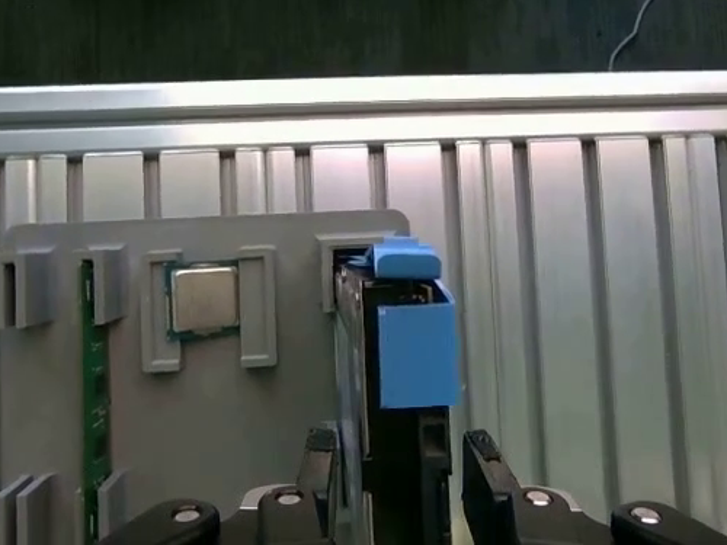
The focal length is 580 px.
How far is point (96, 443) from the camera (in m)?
0.266
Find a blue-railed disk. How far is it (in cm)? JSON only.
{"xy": [399, 334], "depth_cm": 14.6}
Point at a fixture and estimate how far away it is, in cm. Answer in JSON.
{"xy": [230, 428], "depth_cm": 28.6}
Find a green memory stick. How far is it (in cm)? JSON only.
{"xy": [95, 401], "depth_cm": 26.6}
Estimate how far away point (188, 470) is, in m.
0.284
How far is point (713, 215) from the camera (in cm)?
32.2
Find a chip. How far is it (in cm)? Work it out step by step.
Pixel: (202, 298)
Edges: (204, 265), (204, 334)
Apparent size = 334 - 265 = 69 px
Physical size: about 3.4 cm
Depth = focal length * physical size / apparent size = 580 * 3.4 / 69 = 28.6 cm
